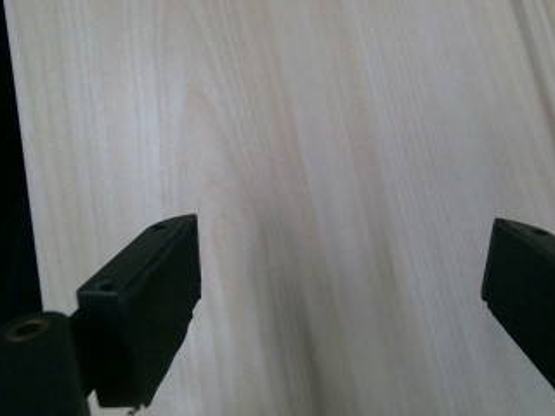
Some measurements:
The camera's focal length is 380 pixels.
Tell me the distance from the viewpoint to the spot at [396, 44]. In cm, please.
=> 15.1 cm.
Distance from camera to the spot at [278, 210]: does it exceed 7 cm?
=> yes
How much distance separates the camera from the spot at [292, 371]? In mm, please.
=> The depth is 138 mm.
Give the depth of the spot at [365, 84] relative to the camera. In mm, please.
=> Approximately 150 mm.
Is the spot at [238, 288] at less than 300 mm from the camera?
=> yes
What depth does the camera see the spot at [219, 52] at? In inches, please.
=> Maybe 6.1 in.
